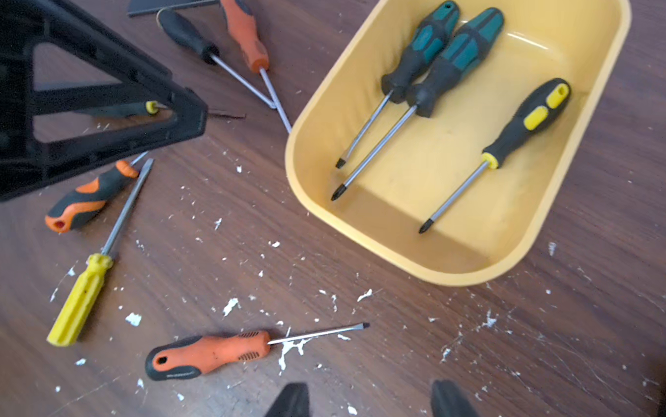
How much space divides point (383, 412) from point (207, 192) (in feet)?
0.759

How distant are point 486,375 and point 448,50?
0.765ft

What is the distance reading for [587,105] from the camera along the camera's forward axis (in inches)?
7.70

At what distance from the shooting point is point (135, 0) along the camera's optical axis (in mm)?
465

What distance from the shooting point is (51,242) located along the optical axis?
34.3 cm

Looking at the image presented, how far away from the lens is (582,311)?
0.210m

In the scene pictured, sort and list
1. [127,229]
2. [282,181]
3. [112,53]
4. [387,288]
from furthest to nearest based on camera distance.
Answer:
[127,229] > [282,181] > [387,288] > [112,53]

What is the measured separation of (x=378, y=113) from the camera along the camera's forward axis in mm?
291

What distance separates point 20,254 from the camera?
34.6 centimetres

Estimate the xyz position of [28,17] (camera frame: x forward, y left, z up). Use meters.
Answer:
(0.112, 0.094, 0.055)

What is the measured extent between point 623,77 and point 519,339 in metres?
0.226

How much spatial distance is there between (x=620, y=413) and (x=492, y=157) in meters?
0.172

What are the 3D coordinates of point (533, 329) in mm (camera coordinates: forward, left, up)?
(213, -136, -77)

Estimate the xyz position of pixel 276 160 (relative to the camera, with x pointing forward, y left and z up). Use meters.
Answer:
(0.316, 0.051, 0.042)

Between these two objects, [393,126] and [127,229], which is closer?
[393,126]

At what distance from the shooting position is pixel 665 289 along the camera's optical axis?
7.97 inches

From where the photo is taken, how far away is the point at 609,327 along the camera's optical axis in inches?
7.99

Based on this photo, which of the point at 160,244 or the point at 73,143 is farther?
the point at 160,244

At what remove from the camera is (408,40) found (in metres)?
0.305

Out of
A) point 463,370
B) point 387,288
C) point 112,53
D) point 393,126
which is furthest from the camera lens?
point 393,126

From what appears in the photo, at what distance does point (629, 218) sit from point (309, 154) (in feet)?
0.777

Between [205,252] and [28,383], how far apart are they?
17.3cm

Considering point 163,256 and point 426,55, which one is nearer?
point 426,55
